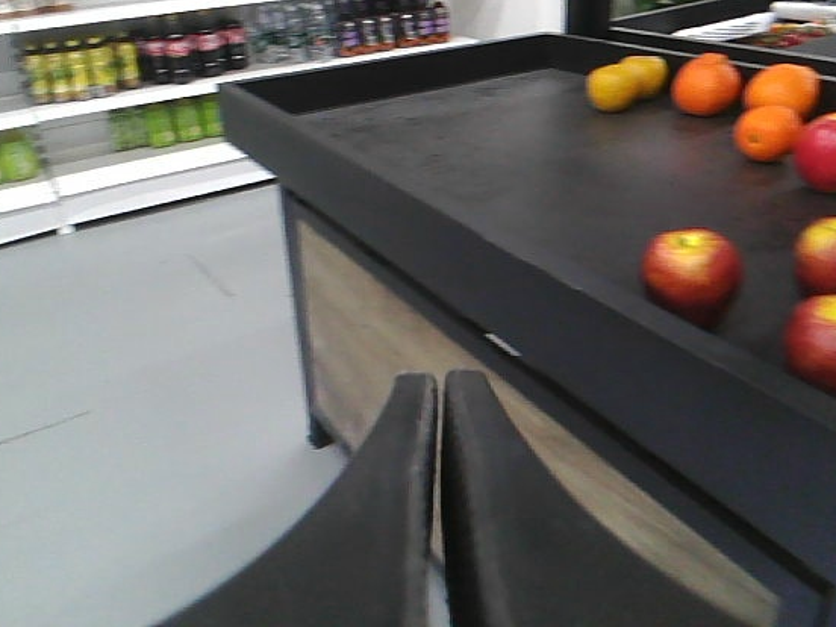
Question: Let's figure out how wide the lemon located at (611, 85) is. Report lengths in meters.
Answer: 0.09

